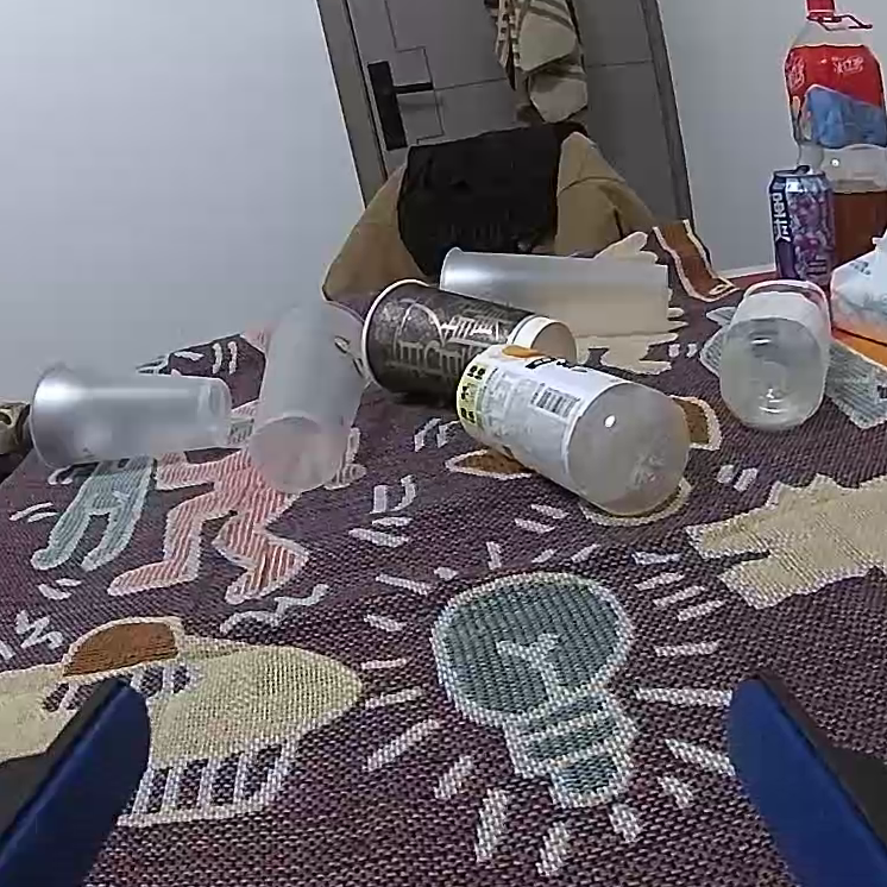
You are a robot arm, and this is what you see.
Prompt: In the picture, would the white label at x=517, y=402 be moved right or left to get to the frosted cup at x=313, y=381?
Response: left

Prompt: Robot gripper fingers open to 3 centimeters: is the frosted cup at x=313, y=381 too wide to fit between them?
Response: Yes

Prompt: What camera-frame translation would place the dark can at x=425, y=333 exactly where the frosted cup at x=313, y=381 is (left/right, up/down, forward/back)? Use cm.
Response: left 7.1, down 3.6 and back 2.9

